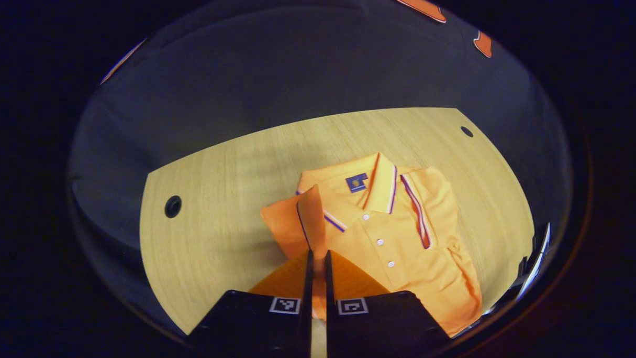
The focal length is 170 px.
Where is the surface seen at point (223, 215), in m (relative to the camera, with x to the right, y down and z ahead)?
(-0.170, 0.074, 0.261)

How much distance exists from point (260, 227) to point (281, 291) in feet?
0.611

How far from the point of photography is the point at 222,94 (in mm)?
254

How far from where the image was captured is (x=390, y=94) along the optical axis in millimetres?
389

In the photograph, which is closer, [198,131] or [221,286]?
[221,286]

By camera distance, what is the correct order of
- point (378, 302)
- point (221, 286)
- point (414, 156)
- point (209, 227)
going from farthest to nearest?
point (414, 156), point (209, 227), point (221, 286), point (378, 302)

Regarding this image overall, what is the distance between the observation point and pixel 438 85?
0.359 meters

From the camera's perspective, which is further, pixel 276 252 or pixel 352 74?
pixel 352 74

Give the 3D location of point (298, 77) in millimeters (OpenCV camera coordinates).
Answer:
(-39, -236, 285)

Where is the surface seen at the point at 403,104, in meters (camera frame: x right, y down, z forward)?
(0.274, -0.274, 0.437)

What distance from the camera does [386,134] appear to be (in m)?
0.372

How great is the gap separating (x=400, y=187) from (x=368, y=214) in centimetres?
8.9

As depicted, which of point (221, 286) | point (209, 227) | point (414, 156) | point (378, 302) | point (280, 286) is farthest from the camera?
point (414, 156)

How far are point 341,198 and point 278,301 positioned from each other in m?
0.219

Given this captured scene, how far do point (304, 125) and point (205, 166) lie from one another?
266mm

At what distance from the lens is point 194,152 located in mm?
352

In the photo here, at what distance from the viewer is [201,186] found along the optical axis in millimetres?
297

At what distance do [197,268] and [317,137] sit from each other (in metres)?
0.394

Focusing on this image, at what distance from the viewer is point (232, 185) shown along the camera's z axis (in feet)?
0.975

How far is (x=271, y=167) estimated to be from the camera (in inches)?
12.60

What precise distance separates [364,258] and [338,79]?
0.400 m

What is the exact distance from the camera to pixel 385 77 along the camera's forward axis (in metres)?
0.328

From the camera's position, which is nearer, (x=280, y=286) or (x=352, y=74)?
(x=280, y=286)
